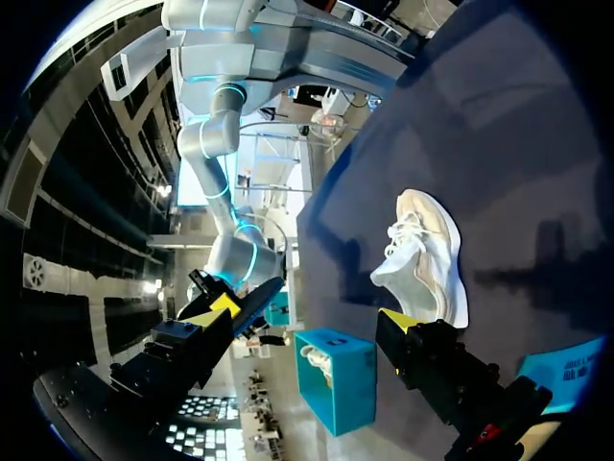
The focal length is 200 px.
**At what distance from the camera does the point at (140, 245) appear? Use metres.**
~5.19 metres

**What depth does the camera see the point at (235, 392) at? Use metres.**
~6.30 metres

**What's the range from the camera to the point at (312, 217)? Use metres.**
~0.99 metres

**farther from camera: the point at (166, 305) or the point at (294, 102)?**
the point at (166, 305)

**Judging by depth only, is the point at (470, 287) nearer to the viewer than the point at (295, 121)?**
yes

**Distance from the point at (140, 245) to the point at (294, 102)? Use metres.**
~6.49 metres

